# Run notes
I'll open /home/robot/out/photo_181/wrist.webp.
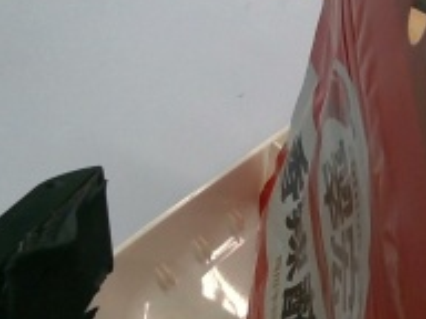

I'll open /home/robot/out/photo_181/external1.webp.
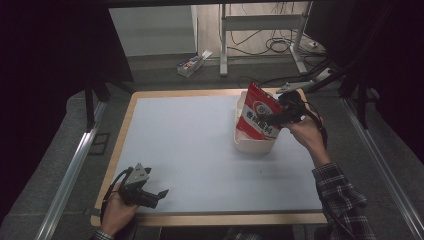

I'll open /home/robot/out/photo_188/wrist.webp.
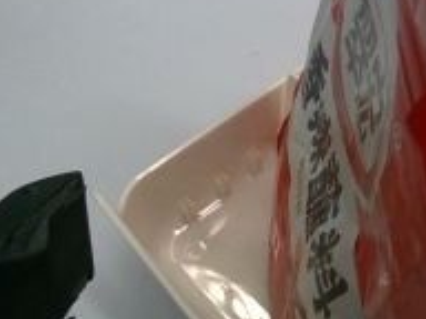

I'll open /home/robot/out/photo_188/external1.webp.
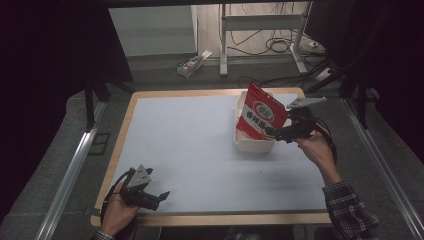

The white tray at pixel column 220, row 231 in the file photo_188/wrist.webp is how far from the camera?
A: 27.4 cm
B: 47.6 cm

A

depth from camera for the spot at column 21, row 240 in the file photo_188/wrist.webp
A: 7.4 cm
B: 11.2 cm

A

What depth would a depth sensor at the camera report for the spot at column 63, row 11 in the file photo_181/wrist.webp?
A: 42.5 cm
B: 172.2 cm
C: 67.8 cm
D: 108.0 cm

A

